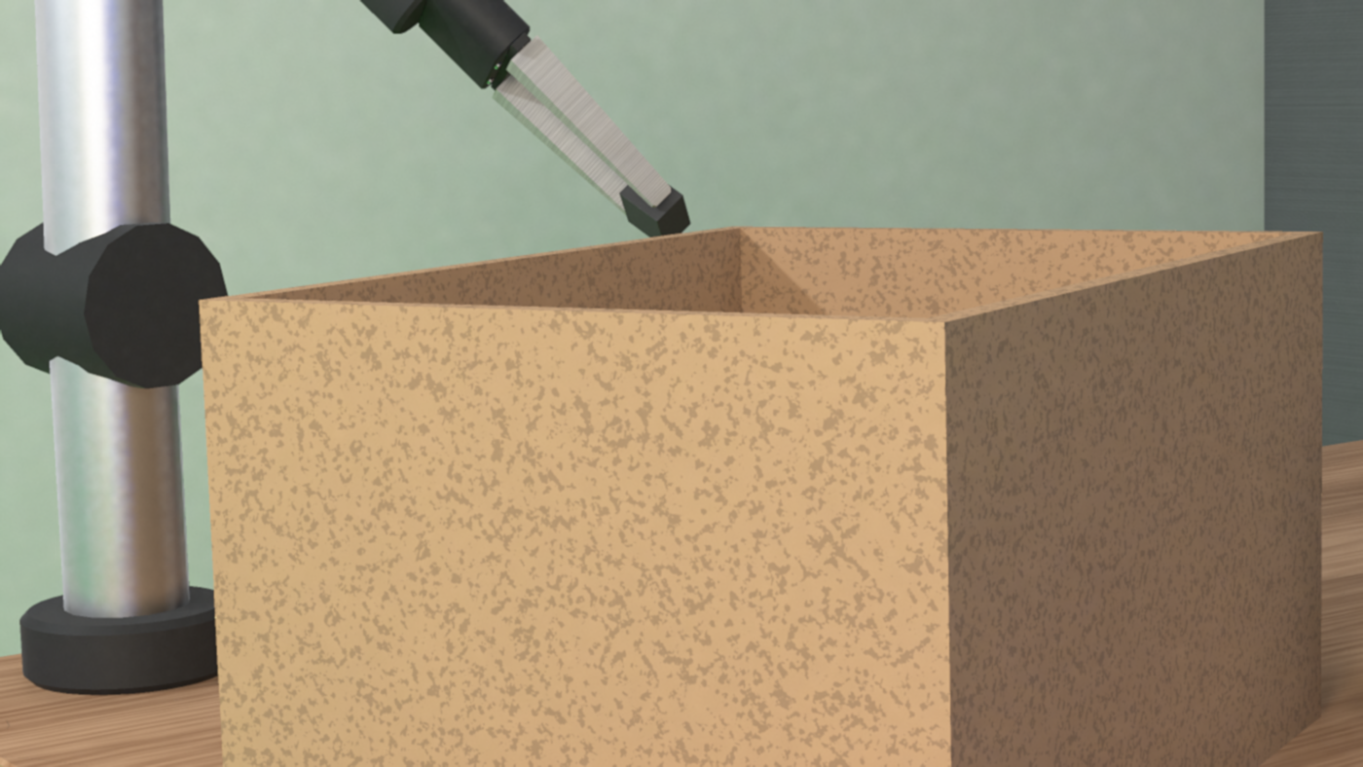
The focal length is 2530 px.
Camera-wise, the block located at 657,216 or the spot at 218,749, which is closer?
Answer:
The spot at 218,749.
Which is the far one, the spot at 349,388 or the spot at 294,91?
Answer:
The spot at 294,91.
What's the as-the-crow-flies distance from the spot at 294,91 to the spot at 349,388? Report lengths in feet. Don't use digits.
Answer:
Ten feet.
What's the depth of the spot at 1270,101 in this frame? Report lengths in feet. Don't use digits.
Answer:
Sixteen feet.
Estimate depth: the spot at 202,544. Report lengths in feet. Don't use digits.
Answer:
Twelve feet.
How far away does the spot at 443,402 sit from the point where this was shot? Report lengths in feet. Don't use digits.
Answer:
Three feet.
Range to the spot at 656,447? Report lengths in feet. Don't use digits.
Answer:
Three feet.
